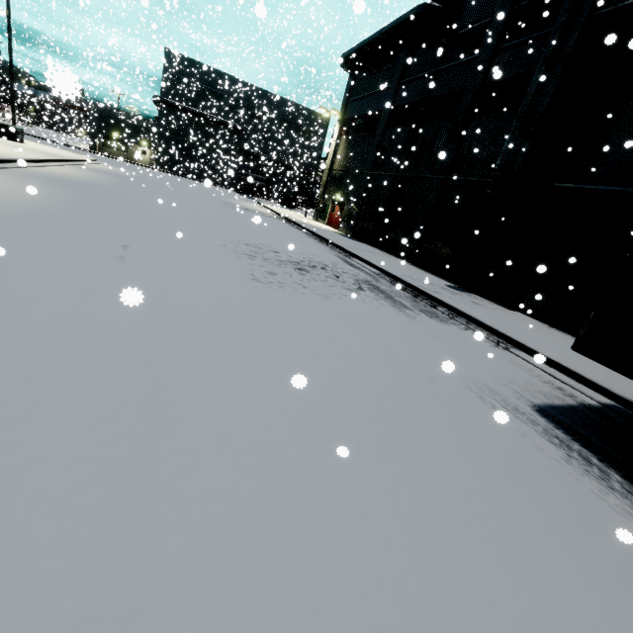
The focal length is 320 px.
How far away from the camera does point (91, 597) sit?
1.68 metres

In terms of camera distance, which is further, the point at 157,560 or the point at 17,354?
the point at 17,354

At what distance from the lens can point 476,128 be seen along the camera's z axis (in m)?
15.9

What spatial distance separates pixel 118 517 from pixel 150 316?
10.4ft

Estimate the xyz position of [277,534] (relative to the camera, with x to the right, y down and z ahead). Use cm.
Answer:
(-28, 155, 225)

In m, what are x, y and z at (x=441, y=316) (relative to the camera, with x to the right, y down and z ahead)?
(3.82, 0.02, 9.66)

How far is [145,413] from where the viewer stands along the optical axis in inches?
116

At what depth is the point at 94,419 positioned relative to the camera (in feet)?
9.00

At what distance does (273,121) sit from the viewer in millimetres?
50094

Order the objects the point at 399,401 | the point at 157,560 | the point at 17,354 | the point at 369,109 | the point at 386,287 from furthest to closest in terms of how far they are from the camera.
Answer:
the point at 369,109 > the point at 386,287 > the point at 399,401 > the point at 17,354 > the point at 157,560

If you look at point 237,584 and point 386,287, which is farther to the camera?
point 386,287

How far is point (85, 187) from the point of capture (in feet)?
47.0

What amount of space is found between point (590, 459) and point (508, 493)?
2.07 m

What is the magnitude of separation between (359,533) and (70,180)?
1921 centimetres

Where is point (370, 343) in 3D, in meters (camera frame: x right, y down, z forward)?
(1.03, 0.52, 6.06)

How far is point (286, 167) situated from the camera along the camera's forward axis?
172 ft

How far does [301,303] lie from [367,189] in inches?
783

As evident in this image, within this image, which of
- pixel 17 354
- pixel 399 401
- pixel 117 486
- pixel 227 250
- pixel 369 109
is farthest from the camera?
pixel 369 109

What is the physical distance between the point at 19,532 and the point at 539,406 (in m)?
6.67

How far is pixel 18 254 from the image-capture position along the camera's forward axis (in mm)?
5527

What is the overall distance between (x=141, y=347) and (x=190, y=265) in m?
4.14

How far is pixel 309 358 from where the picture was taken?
4840 mm

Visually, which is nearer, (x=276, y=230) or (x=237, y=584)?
(x=237, y=584)
